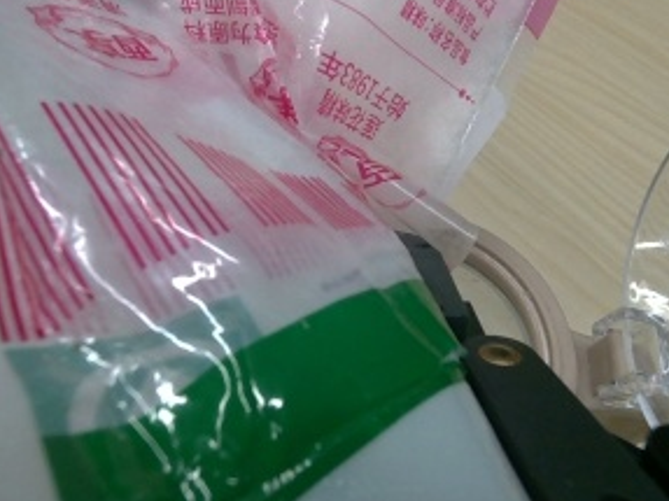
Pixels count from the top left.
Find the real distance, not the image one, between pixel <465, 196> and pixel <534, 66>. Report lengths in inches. Just about 4.5 inches.
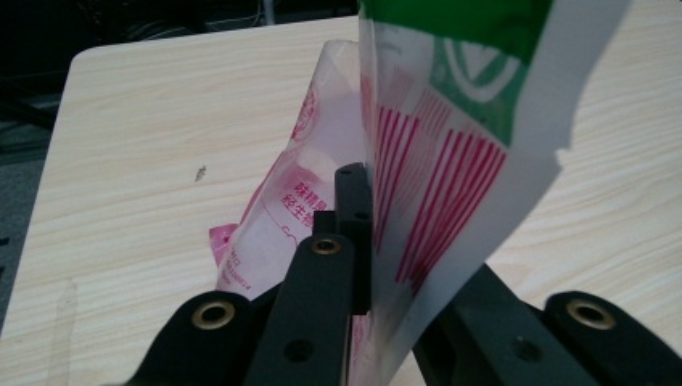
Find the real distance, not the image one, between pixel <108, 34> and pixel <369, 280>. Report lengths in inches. Just about 69.7 inches.
